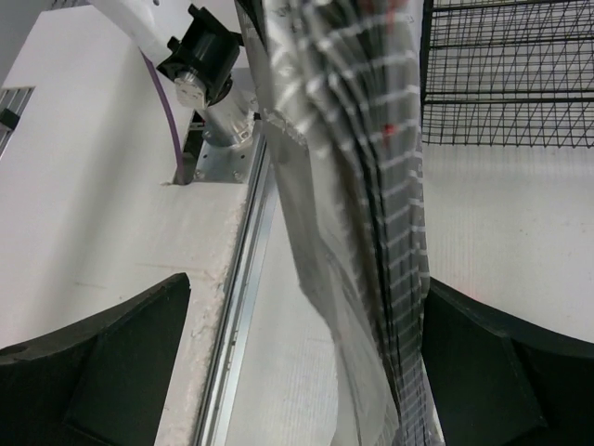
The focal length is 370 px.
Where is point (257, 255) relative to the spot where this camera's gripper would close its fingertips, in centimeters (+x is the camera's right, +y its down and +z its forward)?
(-5.3, 1.4, 31.1)

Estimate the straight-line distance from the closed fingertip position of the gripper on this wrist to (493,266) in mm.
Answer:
311

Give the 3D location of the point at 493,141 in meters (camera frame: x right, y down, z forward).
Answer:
(0.228, -0.100, 0.431)

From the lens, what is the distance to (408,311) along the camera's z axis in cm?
11.3

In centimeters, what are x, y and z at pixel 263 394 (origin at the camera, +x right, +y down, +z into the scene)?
(-4.2, 18.4, 39.7)

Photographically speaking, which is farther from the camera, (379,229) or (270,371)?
(270,371)

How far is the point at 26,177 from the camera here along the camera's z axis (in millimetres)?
626

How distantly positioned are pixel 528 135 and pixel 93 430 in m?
0.481

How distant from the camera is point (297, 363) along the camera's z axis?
399 millimetres

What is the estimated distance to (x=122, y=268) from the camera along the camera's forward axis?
0.500m

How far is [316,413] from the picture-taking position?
1.233 feet

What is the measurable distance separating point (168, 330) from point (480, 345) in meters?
0.098

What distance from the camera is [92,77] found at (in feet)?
2.216

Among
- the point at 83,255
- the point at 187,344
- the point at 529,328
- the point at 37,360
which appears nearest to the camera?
the point at 37,360

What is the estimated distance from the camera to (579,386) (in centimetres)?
5.8

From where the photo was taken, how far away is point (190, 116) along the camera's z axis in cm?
56.8

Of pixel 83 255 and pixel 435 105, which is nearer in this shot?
pixel 435 105

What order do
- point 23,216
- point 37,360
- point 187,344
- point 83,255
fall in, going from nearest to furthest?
1. point 37,360
2. point 187,344
3. point 83,255
4. point 23,216

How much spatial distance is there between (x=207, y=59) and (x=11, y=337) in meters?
0.467

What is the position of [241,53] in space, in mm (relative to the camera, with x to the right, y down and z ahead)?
(-89, -255, 538)

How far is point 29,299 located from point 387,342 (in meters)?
0.594

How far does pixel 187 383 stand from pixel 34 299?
0.933 ft

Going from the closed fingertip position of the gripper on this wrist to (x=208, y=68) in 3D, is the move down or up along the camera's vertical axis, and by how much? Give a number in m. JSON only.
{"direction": "up", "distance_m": 0.197}

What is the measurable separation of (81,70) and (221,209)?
18.35 inches

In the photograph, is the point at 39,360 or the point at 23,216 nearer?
the point at 39,360

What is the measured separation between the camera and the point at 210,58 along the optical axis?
400 millimetres

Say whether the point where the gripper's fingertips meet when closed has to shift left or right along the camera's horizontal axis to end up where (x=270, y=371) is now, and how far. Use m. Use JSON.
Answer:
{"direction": "left", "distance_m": 0.032}
